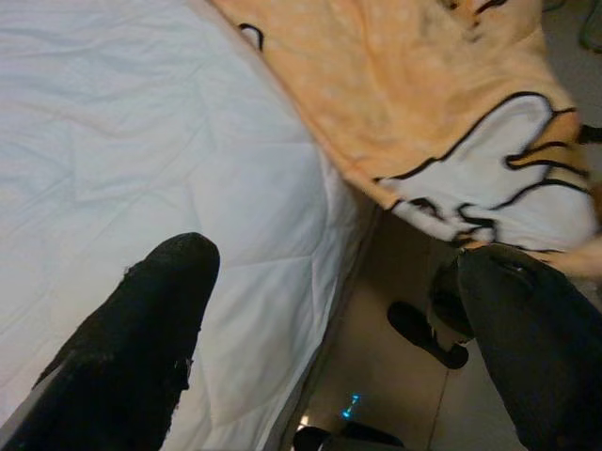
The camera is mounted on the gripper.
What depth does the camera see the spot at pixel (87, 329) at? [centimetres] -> 6.4 cm.
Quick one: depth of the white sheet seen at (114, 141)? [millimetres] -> 341 mm.
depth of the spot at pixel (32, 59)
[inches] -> 15.3 in.
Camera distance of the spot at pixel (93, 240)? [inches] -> 11.9 in.
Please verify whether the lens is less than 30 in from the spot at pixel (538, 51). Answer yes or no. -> Yes.
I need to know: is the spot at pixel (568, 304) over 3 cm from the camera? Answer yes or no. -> Yes.
